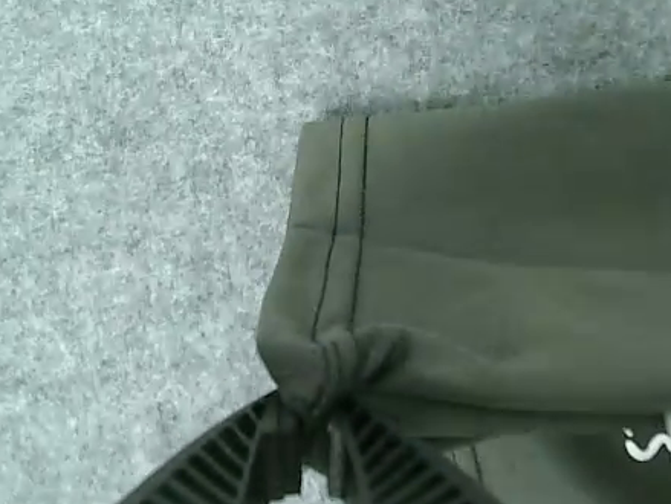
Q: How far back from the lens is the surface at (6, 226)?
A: It's about 0.241 m away.
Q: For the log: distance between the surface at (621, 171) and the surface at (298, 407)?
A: roughly 0.118 m
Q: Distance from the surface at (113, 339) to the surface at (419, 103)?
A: Approximately 0.127 m.
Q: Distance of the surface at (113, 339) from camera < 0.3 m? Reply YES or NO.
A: YES
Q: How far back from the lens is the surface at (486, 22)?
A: Roughly 0.214 m from the viewpoint.
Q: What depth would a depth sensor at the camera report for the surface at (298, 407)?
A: Looks like 0.125 m.
